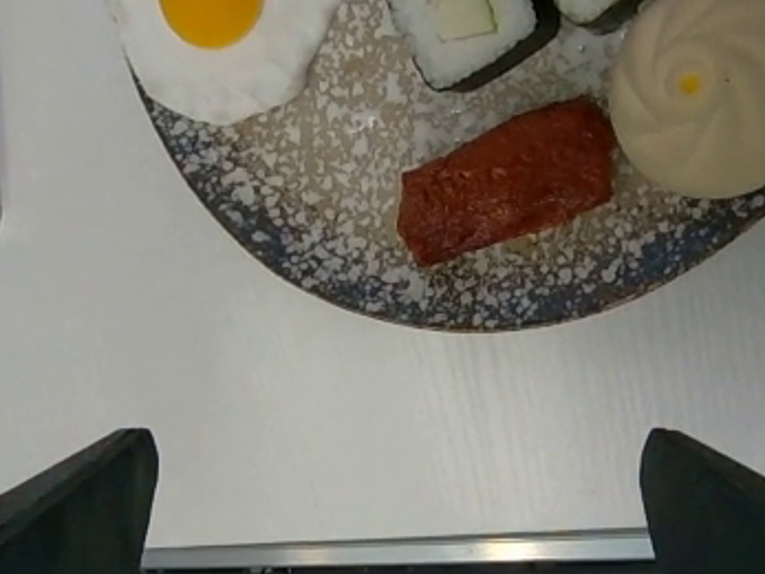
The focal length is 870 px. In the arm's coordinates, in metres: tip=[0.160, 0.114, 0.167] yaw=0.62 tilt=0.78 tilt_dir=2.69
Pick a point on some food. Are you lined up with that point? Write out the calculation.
Food: at (508, 179)
Spot straight below the gripper: (590, 318)
Gap right in the picture ≈ -0.025 m
Gap up in the picture ≈ 0.042 m
Picture right, in the arm's axes = (cos(yaw), sin(yaw)) = (cos(0.62), sin(0.62)) = (0.814, 0.581)
Picture up, in the arm's axes = (-sin(yaw), cos(yaw)) = (-0.581, 0.814)
Move = gap right × picture right + gap up × picture up = -0.025 × (0.814, 0.581) + 0.042 × (-0.581, 0.814) = (-0.045, 0.020) m
Target = tip + move = (0.160, 0.114) + (-0.045, 0.020) = (0.115, 0.134) m
Distance to move = √((-0.045)² + 0.020²) = 0.049 m
Lined up (within 0.02 m)? 0.049 ≥ 0.02, so no
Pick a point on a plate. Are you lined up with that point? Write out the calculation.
Plate: at (353, 166)
Spot straight below the gripper: (590, 318)
Gap right in the picture ≈ -0.088 m
Gap up in the picture ≈ 0.047 m
Picture right, in the arm's axes = (cos(yaw), sin(yaw)) = (cos(0.62), sin(0.62)) = (0.814, 0.581)
Picture up, in the arm's axes = (-sin(yaw), cos(yaw)) = (-0.581, 0.814)
Move = gap right × picture right + gap up × picture up = -0.088 × (0.814, 0.581) + 0.047 × (-0.581, 0.814) = (-0.099, -0.013) m
Target = tip + move = (0.160, 0.114) + (-0.099, -0.013) = (0.061, 0.101) m
Distance to move = √((-0.099)² + (-0.013)²) = 0.100 m
Lined up (within 0.02 m)? 0.100 ≥ 0.02, so no
